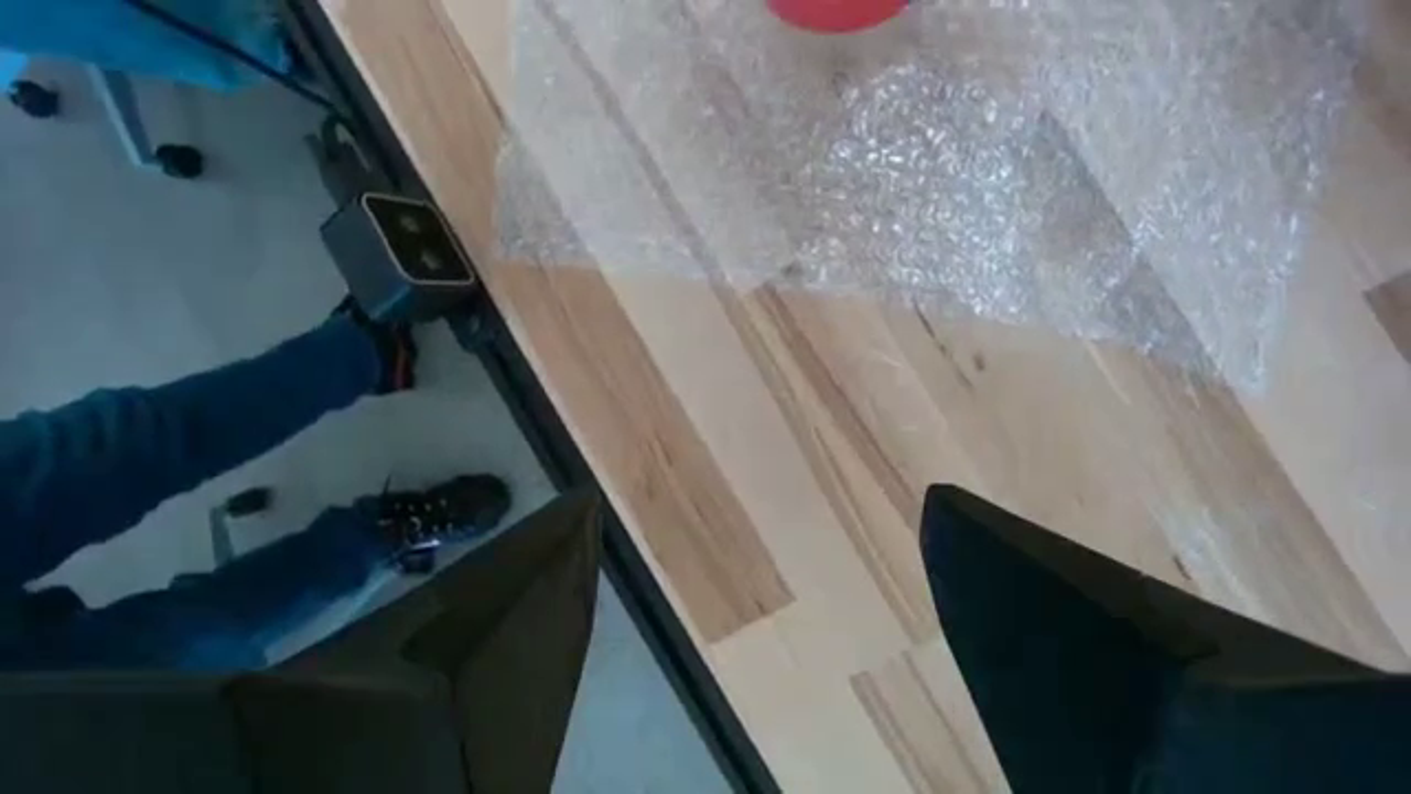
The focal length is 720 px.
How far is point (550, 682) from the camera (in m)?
0.079
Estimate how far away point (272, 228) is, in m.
1.234
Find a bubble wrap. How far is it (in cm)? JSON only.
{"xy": [1010, 162], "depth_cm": 25.7}
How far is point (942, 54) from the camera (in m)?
0.259
